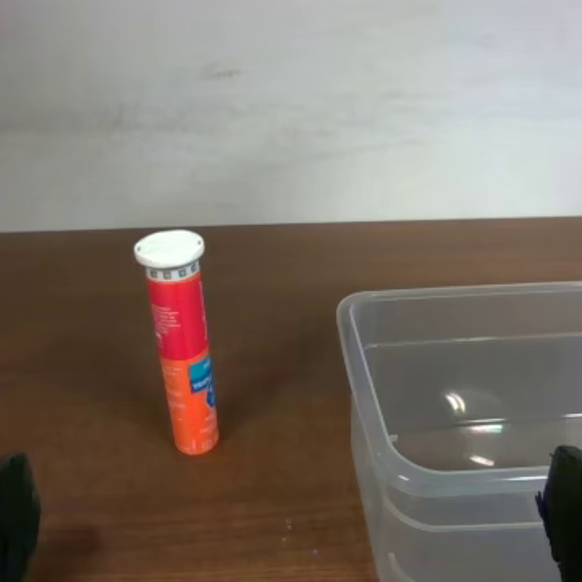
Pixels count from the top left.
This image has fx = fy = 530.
measured fingertip distance to the container at (508, 371):
10 inches
the white cap at (167, 249) distance to camera:
10 inches
